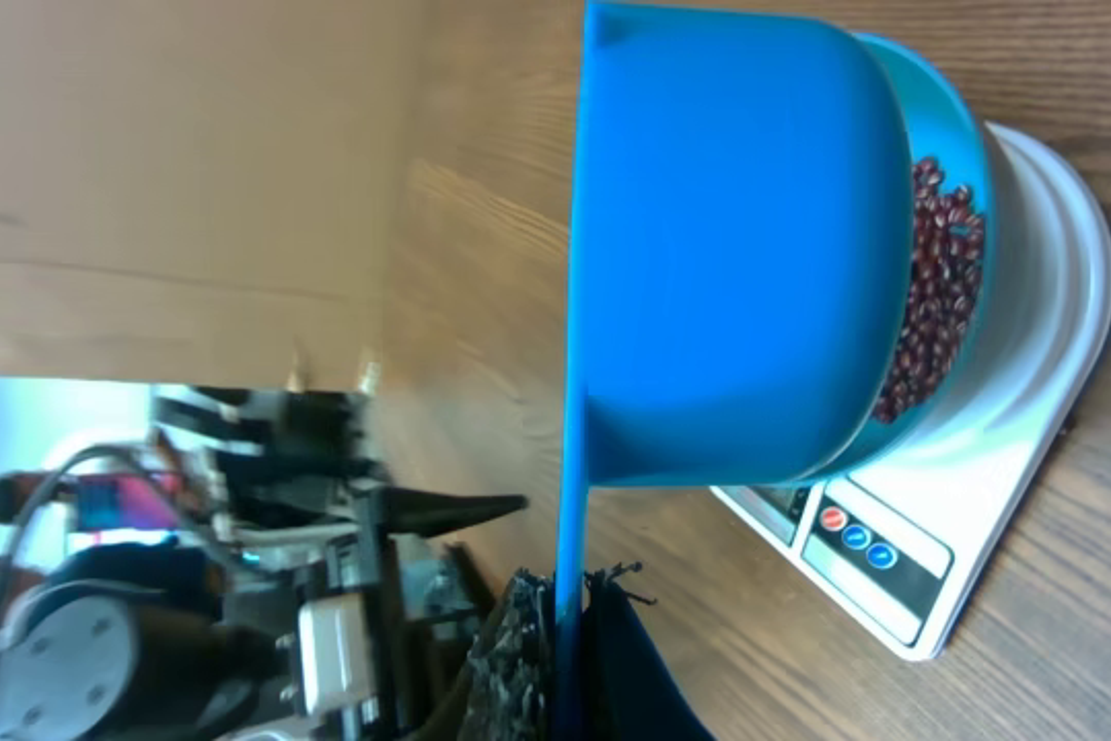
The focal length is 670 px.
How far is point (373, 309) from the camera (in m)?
1.014
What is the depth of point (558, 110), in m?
0.597
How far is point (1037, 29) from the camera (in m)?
0.271
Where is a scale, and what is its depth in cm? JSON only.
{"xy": [887, 532], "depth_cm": 29.5}
